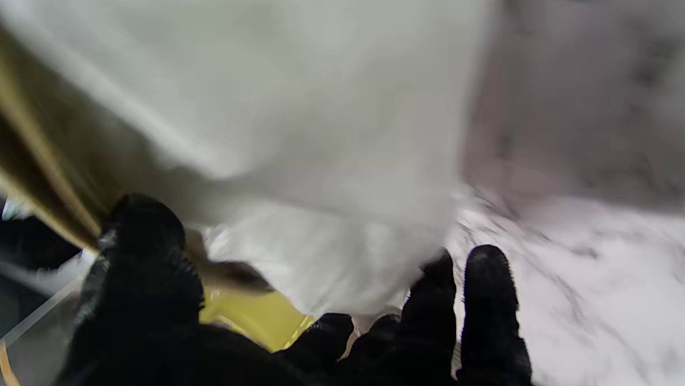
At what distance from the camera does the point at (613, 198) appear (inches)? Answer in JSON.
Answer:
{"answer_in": 5.6}
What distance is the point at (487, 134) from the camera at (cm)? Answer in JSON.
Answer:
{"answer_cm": 15.9}
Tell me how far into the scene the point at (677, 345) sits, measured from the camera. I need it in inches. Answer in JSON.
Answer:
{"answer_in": 7.0}
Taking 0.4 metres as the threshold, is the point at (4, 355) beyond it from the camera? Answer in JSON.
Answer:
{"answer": true}
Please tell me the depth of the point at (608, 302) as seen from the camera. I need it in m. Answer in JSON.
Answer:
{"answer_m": 0.190}
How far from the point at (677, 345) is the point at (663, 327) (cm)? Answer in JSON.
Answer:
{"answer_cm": 1.8}
